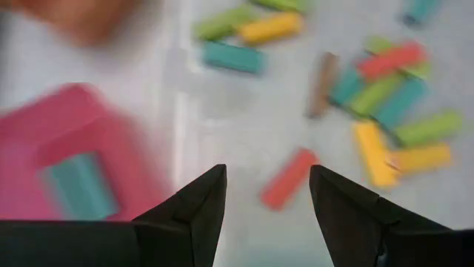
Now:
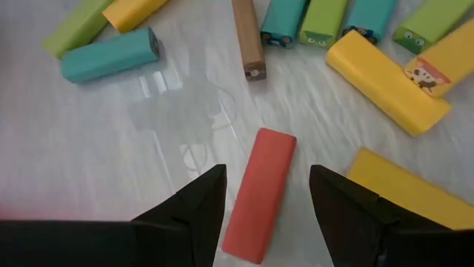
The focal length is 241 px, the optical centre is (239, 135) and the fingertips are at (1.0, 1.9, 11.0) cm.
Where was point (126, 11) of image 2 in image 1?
[254, 34]
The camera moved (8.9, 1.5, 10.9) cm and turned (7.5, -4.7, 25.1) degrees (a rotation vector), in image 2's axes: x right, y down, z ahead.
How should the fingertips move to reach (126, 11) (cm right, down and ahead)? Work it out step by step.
Same point in image 1: (254, 34)
Lens distortion: small
With the camera's turn undone = (254, 34) rotated by (-7.5, 4.7, -25.1) degrees = (236, 67)
Disparity in x = 236 − 126 = 110 px
Pixels from centre = 236 − 239 = -3 px
Depth = (focal length × move right − pixels from centre × move ahead) ÷ disparity = (241 × 8.9 − (-3) × 10.9) ÷ 110 = (2144.9 − (-32.7)) ÷ 110 = 2177.6 ÷ 110 = 19.8 cm
Right of the camera ≈ -9.4 cm
Down from the camera ≈ -10.4 cm
Offset = (right, down, depth) − fingertips = (-9.4, -10.4, 19.8) − (1.0, 1.9, 11.0) = (-10.4, -12.3, 8.8) cm
Is that point where the fingertips would close? no
